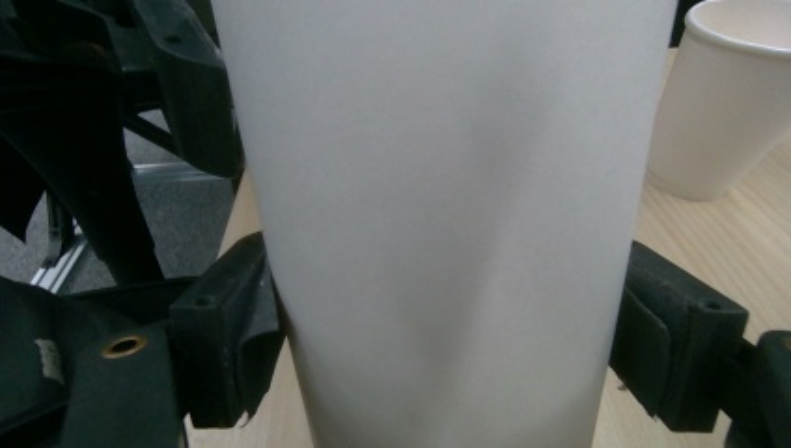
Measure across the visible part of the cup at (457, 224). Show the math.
True size ≈ 5.9 cm
Edge pixels: (263, 224), (633, 224)
Size in the image = 633 - 263 = 370 px
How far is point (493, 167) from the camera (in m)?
0.05
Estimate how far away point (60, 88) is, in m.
0.33
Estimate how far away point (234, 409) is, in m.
0.07
